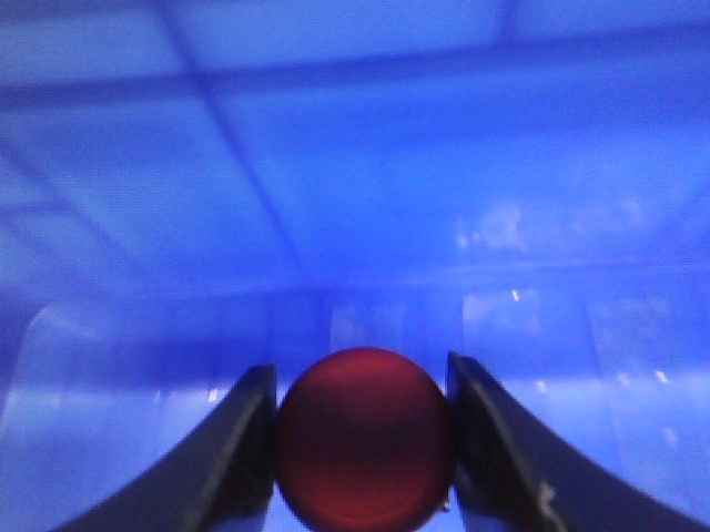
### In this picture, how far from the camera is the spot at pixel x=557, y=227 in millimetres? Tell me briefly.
Roughly 174 millimeters from the viewpoint.

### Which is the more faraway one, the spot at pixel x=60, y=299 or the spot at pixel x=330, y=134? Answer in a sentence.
The spot at pixel x=60, y=299 is further away.

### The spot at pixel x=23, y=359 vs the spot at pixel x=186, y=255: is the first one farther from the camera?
Yes

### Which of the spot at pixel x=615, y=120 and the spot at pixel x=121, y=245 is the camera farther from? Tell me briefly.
Looks like the spot at pixel x=121, y=245.

